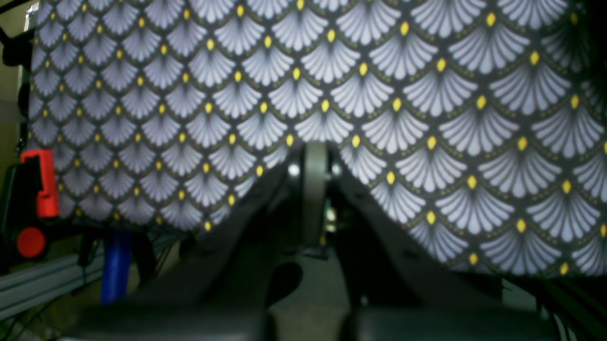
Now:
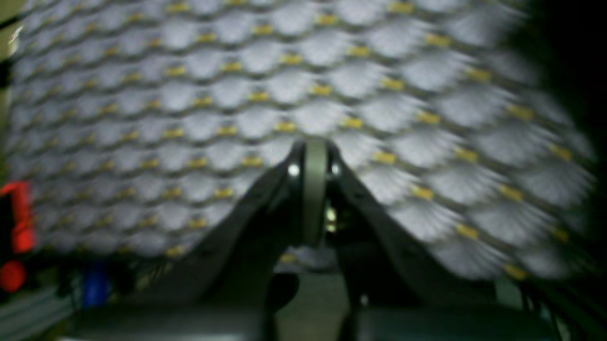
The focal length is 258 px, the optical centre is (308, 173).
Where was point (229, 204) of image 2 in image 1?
hidden
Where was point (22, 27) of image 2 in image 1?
out of view
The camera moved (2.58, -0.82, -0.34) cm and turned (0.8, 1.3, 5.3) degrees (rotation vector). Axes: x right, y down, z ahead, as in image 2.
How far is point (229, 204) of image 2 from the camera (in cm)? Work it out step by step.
In image 1: hidden, so can't triangulate
Estimated depth ≈ 15.9 cm
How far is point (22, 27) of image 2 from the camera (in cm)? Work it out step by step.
In image 1: out of view, so can't triangulate
Estimated depth ≈ 19.9 cm
